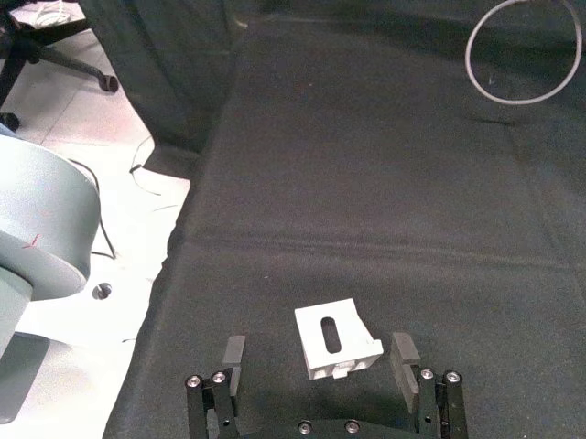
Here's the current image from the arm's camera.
- What distance is the spot at pixel [140, 65] from the camera at in centimetres? Tell me briefly.
- Roughly 86.4 centimeters from the viewpoint.
- What distance is the spot at pixel [291, 289] from the camera at in centimetres? Tell me briefly.
- Roughly 22.1 centimeters from the viewpoint.
- What distance is the spot at pixel [215, 145] from the camera at in centimetres? Tell me briefly.
- Roughly 28.1 centimeters from the viewpoint.
- What distance is the spot at pixel [276, 84] from the camera at in centimetres? Tell me briefly.
- Roughly 31.7 centimeters from the viewpoint.
- What distance is the spot at pixel [198, 174] from the camera at in centimetres? Tell me briefly.
- Roughly 27.0 centimeters from the viewpoint.
- What distance is the spot at pixel [99, 86] from the camera at in centimetres? Tell me briefly.
- Roughly 130.3 centimeters from the viewpoint.
- What's the depth of the spot at pixel [459, 128] in this frame in centimetres? Tell me briefly.
- About 29.1 centimeters from the camera.
